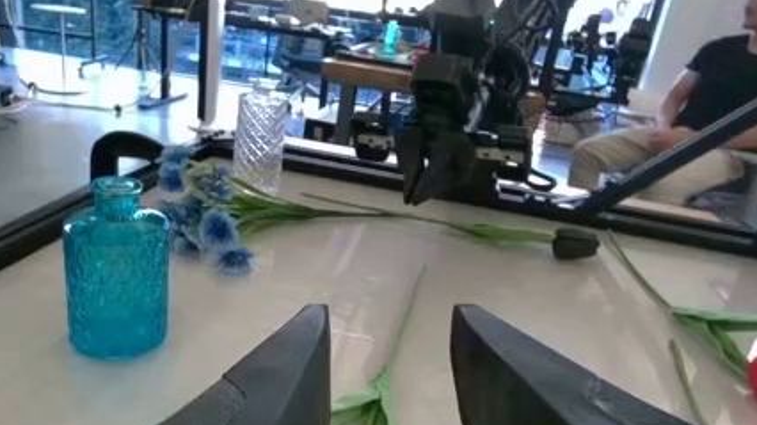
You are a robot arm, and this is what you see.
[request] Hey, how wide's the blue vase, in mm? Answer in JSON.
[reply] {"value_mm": 59}
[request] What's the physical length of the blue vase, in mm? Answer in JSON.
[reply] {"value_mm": 114}
